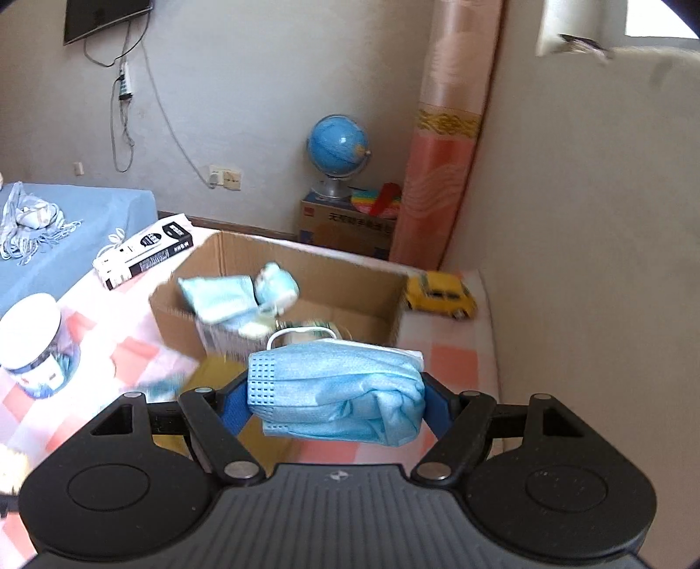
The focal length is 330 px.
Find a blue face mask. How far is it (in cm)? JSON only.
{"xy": [329, 390], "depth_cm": 11.2}
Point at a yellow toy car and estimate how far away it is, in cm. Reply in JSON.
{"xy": [441, 293], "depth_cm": 38.6}
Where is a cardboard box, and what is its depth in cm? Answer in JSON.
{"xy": [363, 299], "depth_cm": 36.6}
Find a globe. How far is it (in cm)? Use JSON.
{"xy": [336, 145], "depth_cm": 93.7}
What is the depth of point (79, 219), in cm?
65.3
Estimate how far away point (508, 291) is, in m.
0.373
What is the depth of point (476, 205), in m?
0.622
